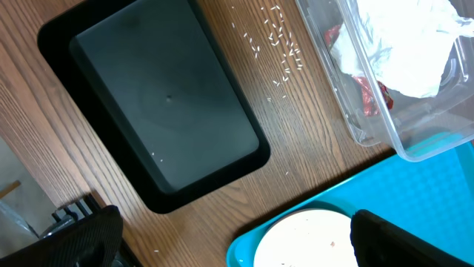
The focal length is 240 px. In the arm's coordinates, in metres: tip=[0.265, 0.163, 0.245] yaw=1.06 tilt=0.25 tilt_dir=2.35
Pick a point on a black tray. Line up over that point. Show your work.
Black tray: at (147, 137)
Going straight down, the gripper lands at: (225, 119)
Error right in the picture ≈ -0.112 m
Error up in the picture ≈ -0.026 m
Picture right, in the arm's axes = (cos(yaw), sin(yaw)) = (cos(1.06), sin(1.06)) = (0.489, 0.872)
Picture up, in the arm's axes = (-sin(yaw), cos(yaw)) = (-0.872, 0.489)
Move = error right × picture right + error up × picture up = -0.112 × (0.489, 0.872) + (-0.026) × (-0.872, 0.489) = (-0.032, -0.110) m
Goal = tip + move = (0.265, 0.163) + (-0.032, -0.110) = (0.233, 0.053) m
Length of the move = √((-0.032)² + (-0.110)²) = 0.115 m
Lined up already (within 0.02 m)? 0.115 ≥ 0.02, so no
